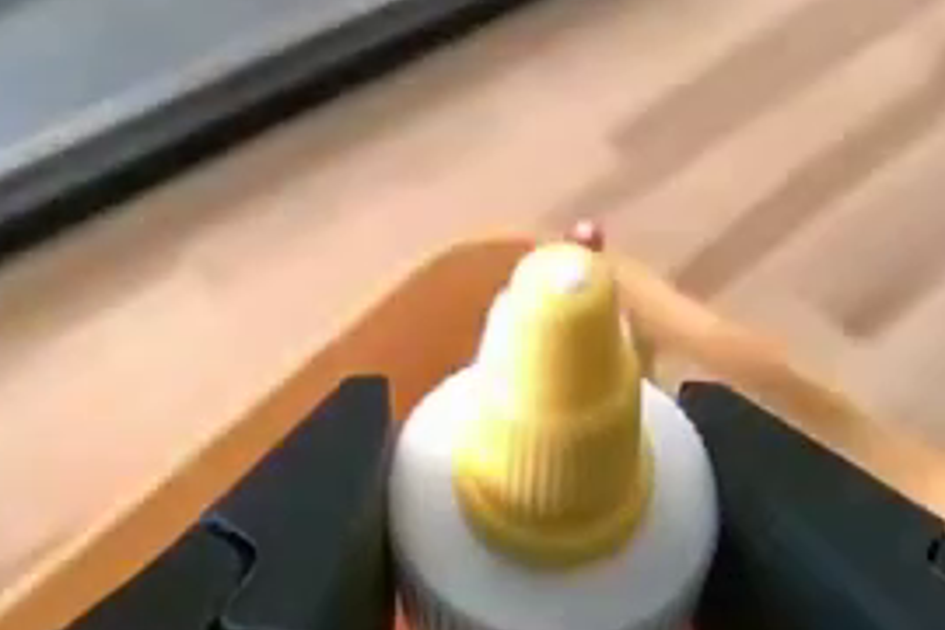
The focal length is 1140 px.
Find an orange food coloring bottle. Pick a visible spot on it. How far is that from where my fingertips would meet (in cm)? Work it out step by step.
Where the fingertips would meet: pixel (563, 445), depth ~ 11.0 cm
Orange food coloring bottle: pixel (540, 526), depth ~ 8.2 cm
Ahead = object depth - fingertip depth = 8.2 - 11.0 = -2.8 cm
Right of the fingertips ~ -0.4 cm
Down from the fingertips ~ 0.1 cm
Distance = sqrt(ahead**2 + right**2 + down**2) = sqrt((-2.8)**2 + (-0.4)**2 + 0.1**2) = 2.8 cm
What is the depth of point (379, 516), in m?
0.081
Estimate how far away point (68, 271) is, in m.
0.340
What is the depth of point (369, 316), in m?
0.236
